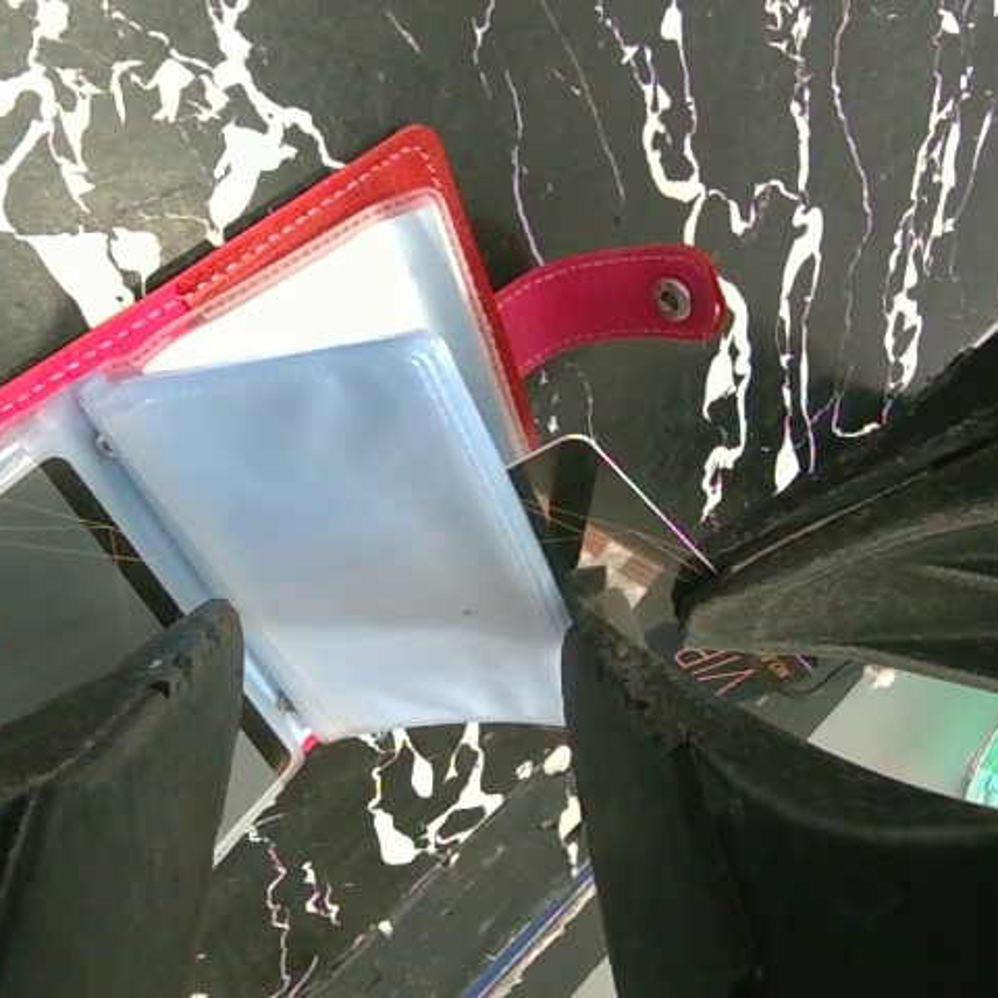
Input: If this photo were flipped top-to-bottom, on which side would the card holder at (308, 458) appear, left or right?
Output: Left
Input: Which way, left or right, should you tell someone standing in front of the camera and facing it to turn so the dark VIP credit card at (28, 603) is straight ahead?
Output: Right
